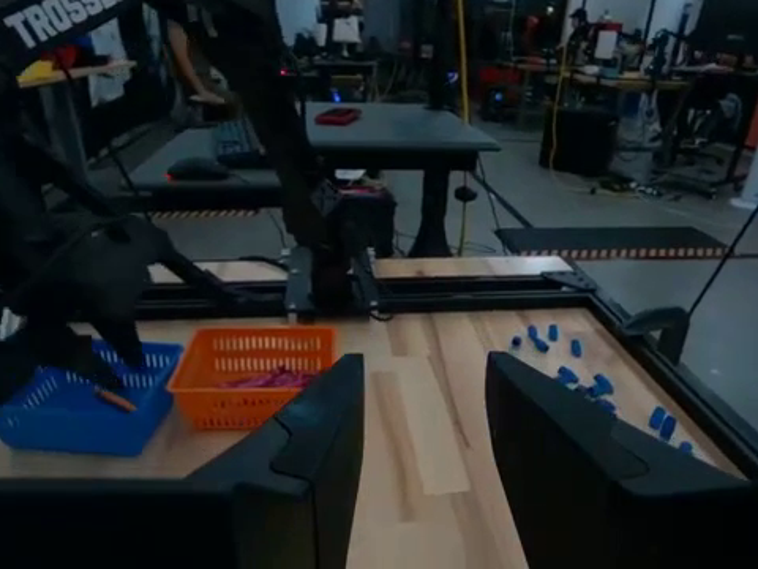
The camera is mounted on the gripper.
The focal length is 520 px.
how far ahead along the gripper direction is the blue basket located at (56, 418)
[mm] roughly 278 millimetres
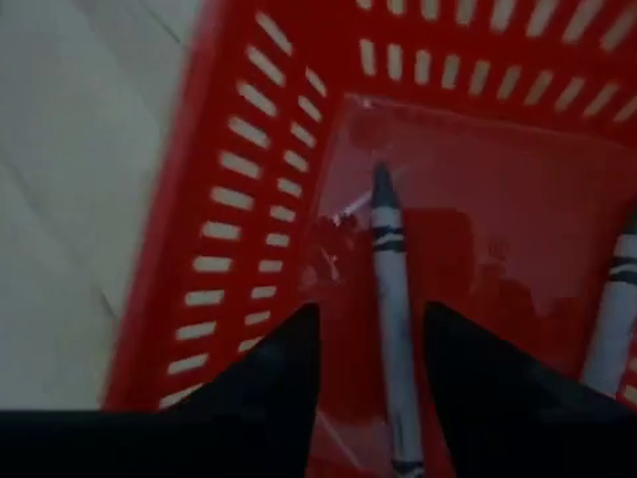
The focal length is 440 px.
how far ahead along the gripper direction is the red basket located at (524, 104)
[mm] roughly 20 millimetres
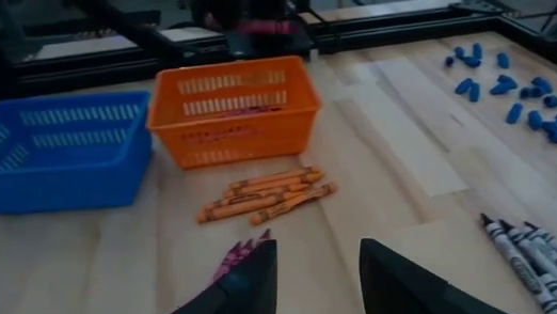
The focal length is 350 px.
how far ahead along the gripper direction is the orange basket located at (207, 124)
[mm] roughly 204 millimetres
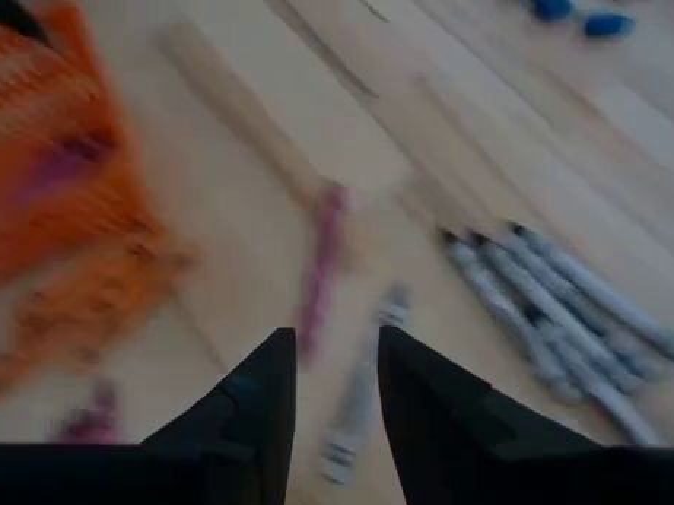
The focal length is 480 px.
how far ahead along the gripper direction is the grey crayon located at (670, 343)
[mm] roughly 76 millimetres
